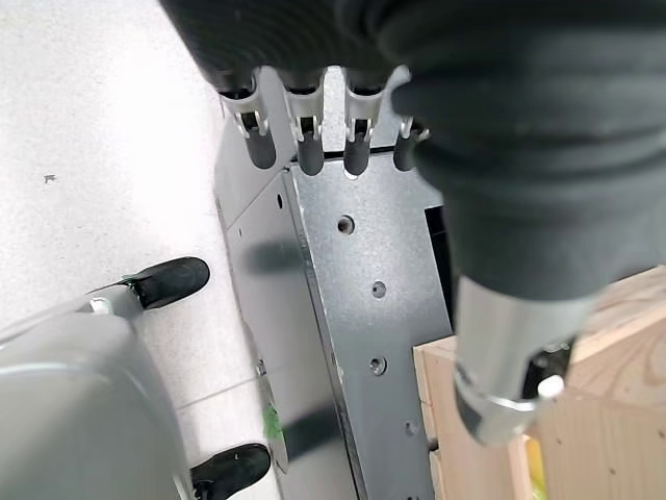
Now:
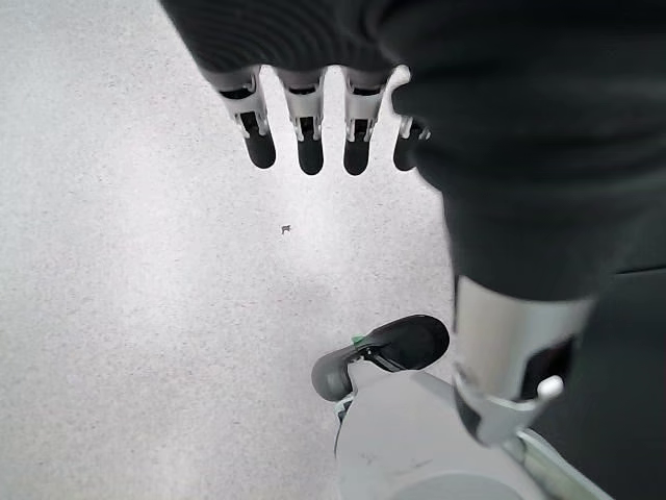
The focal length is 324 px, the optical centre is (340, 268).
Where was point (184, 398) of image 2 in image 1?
out of view
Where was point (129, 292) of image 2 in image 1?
out of view
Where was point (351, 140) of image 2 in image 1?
on the gripper
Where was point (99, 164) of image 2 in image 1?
out of view
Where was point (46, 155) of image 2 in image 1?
out of view
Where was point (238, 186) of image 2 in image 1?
out of view
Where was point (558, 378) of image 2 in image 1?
on the gripper
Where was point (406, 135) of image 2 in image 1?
on the gripper
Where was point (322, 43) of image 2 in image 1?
on the gripper
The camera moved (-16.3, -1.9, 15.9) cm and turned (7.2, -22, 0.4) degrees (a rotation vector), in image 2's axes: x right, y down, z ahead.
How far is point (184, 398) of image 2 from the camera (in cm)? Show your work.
Same point in image 1: out of view, so can't triangulate
Depth by eye ≈ 44.8 cm
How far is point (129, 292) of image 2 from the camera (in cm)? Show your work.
Same point in image 1: out of view, so can't triangulate
Depth by eye ≈ 46.8 cm
